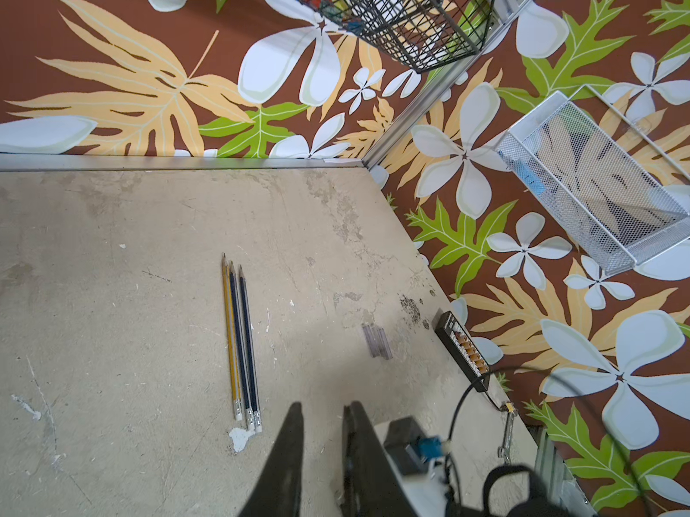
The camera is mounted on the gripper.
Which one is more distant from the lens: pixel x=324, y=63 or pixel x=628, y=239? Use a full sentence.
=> Checking pixel x=324, y=63 against pixel x=628, y=239, the farther from the camera turns out to be pixel x=628, y=239.
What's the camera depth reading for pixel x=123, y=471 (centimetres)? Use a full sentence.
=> Relative to the camera, pixel x=123, y=471 sits at a depth of 22.6 cm.
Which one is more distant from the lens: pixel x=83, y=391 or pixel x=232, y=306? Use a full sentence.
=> In this photo, of pixel x=83, y=391 and pixel x=232, y=306, the more distant one is pixel x=232, y=306.
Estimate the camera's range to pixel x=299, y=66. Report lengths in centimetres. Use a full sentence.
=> The distance from the camera to pixel x=299, y=66 is 41.8 cm.
